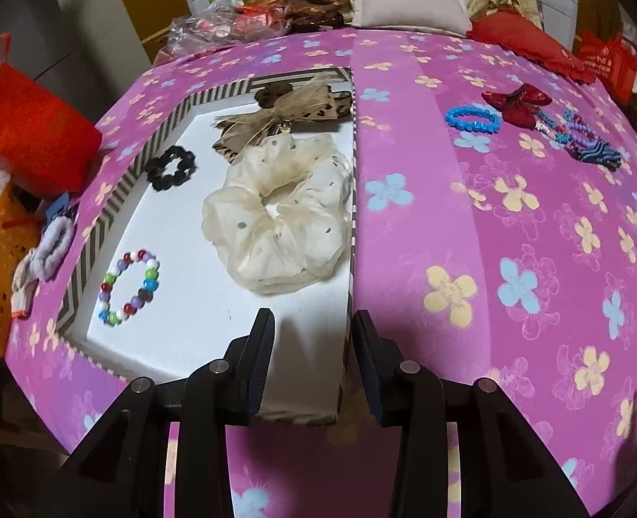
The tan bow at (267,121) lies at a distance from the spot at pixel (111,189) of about 233mm.
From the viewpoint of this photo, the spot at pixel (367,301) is 153mm away.
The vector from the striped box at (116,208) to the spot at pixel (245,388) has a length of 236mm.
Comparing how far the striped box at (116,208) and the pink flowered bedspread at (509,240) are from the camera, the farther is the striped box.
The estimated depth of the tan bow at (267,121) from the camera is 223mm.
